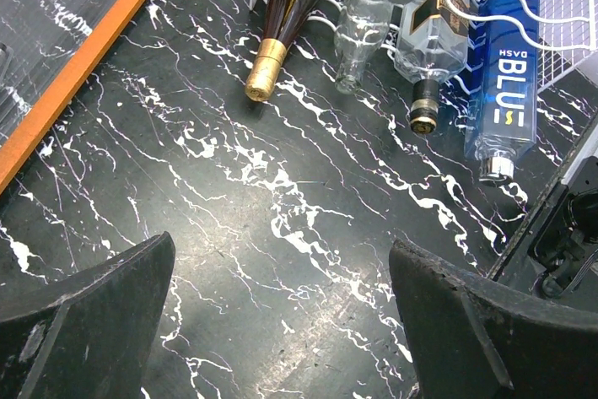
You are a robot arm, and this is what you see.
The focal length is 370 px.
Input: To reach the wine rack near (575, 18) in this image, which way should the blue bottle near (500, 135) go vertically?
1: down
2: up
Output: 2: up
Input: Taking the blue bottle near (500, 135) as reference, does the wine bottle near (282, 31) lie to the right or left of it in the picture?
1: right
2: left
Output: 2: left
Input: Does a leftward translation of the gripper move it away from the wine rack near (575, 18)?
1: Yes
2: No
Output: 1: Yes
